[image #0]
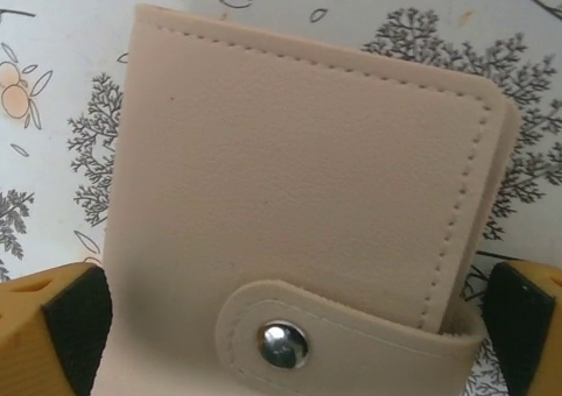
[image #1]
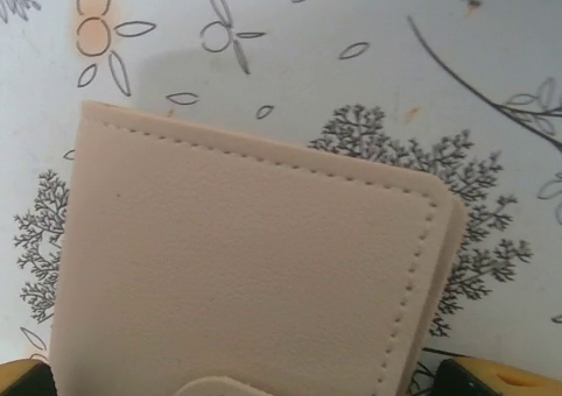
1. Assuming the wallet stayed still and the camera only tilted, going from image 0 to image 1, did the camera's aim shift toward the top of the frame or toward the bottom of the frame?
toward the top of the frame
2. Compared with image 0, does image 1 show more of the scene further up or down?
up
